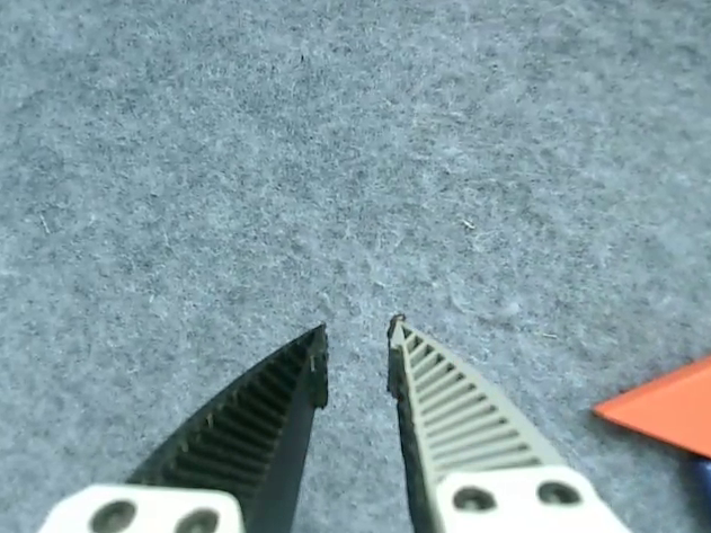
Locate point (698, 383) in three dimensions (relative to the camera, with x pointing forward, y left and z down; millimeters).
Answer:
(144, -97, 33)

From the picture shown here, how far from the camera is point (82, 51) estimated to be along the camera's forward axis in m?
0.18

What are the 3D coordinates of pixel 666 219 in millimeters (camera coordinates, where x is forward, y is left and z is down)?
(154, -94, -14)

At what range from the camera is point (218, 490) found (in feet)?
0.26

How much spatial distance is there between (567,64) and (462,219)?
0.06 meters

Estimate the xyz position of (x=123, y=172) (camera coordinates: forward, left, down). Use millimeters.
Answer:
(173, 79, -32)

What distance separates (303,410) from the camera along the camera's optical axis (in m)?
0.11

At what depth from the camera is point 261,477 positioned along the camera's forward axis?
8.4 cm

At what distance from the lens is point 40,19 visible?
17.8 centimetres

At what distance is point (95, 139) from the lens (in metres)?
0.17

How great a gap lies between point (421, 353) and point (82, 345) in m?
0.12

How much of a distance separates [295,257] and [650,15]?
13.4cm

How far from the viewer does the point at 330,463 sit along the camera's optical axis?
161mm

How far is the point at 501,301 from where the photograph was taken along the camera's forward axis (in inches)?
6.20

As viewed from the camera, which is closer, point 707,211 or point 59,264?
point 707,211

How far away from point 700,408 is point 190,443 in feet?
0.45

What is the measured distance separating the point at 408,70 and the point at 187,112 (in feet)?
0.24

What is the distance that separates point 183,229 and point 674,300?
156 mm

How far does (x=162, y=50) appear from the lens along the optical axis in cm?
17.3
